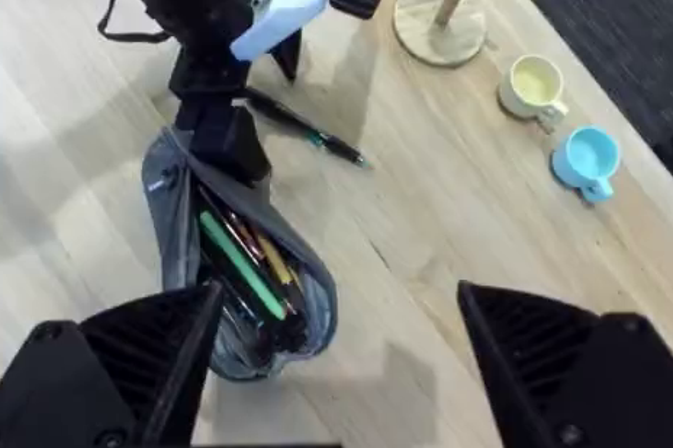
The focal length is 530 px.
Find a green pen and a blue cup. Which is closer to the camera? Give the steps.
Green pen: pixel (213, 228), depth ~ 44.6 cm
Blue cup: pixel (586, 155), depth ~ 53.1 cm
Comparison: 44.6 < 53.1
Closer: green pen
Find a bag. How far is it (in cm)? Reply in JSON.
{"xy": [174, 170], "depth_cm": 41.6}
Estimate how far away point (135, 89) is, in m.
0.502
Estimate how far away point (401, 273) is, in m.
0.504
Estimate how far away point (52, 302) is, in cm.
45.6
